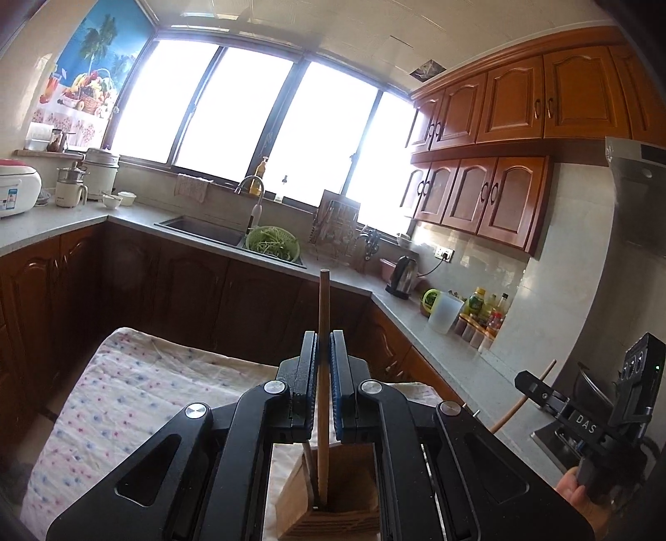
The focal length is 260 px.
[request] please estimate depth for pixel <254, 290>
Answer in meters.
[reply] 1.190 m or so.
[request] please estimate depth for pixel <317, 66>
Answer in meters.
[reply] 1.545 m or so.
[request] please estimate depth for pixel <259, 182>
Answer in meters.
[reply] 1.503 m or so.
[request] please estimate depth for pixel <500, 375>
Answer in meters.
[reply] 0.739 m or so.
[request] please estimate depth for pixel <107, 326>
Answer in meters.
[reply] 1.061 m or so.
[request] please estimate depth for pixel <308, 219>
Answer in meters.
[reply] 1.682 m or so.
